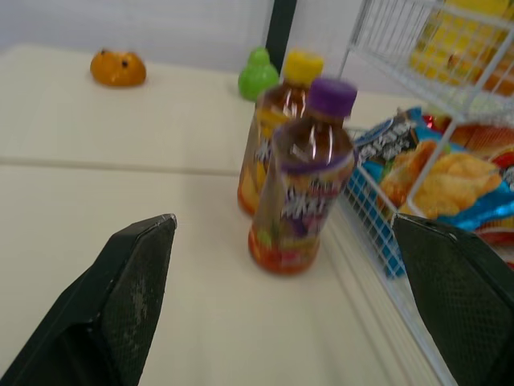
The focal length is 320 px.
Input: Would a robot that picked up the green pear-shaped toy and carried it to the yellow cap at pixel (303, 66) need to move it farther from the camera or closer to the camera?
Output: Closer
Input: To get to the purple-capped bottle, what vertical direction in the photo does the yellow cap at pixel (303, 66) need to move in?
Output: Down
Input: What displacement of the purple-capped bottle at pixel (313, 161), in camera-frame left/right, up/down and forward/back, would make it coincide with the green pear-shaped toy at pixel (259, 75)?
Output: 3.3cm left, 18.3cm up, 34.7cm forward
Input: Is the yellow cap at pixel (303, 66) too wide for a 5cm grip? Write 1 for yes and 0 for no.
Output: 0
